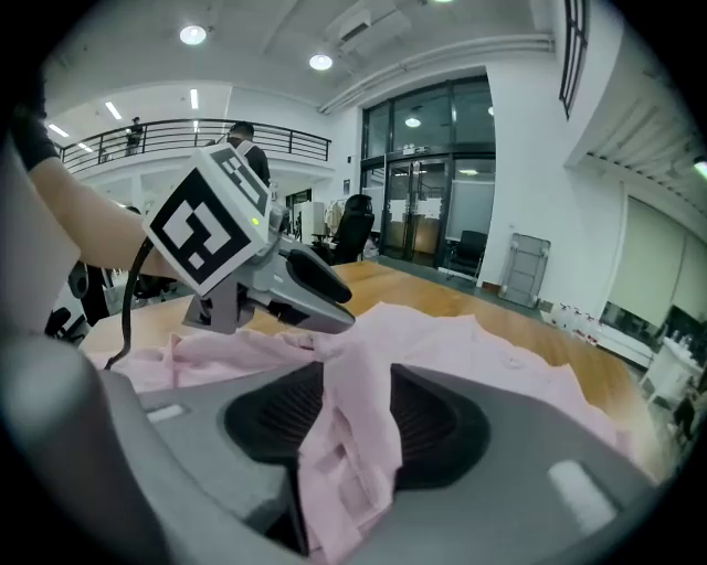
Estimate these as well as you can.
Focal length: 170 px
Operator: Which of these is closer to the viewer: the spot at 382,134 or the spot at 319,182?
(1) the spot at 319,182
(2) the spot at 382,134
Robot: 2
Operator: Please give distance of the spot at 319,182 from the spot at 294,323.
(1) 21 ft
(2) 10 ft
(3) 47 ft
(4) 101 ft
Robot: 1
Operator: I need to know which is nearer the camera, the spot at 400,268 or the spot at 289,176.
(1) the spot at 289,176
(2) the spot at 400,268
Robot: 2
Operator: Please determine whether the spot at 431,173 is closer to the camera than the spot at 248,307.
(1) Yes
(2) No
Robot: 2
